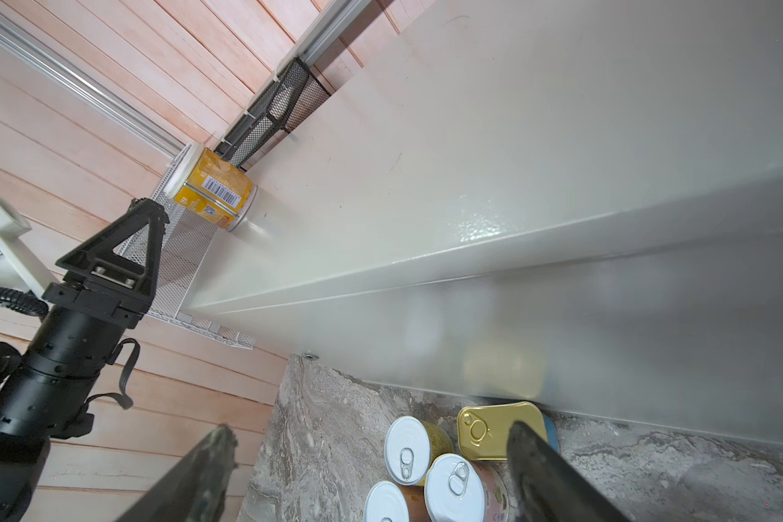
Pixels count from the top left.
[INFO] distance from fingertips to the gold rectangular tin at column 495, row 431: 31.9 cm.
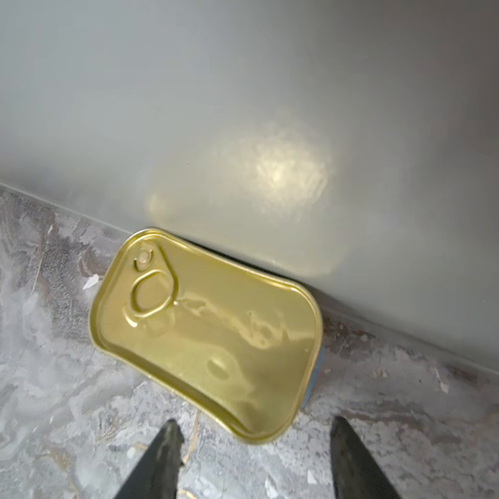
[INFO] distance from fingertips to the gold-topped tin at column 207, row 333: 4.4 cm.
